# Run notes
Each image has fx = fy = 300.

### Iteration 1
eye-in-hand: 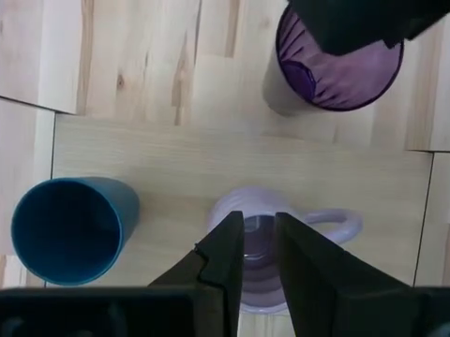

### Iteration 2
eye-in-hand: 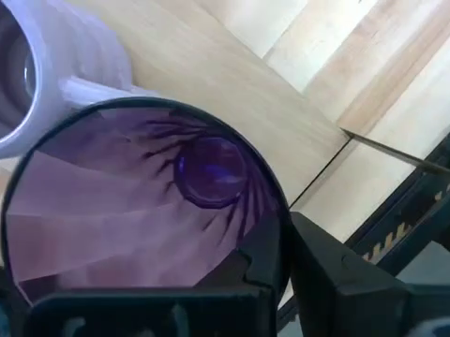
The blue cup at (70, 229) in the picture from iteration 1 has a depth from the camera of 28.0 cm.
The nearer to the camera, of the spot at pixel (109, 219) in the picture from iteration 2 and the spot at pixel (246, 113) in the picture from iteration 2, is the spot at pixel (109, 219) in the picture from iteration 2.
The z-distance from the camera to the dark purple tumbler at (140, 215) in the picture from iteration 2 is 13.6 cm.
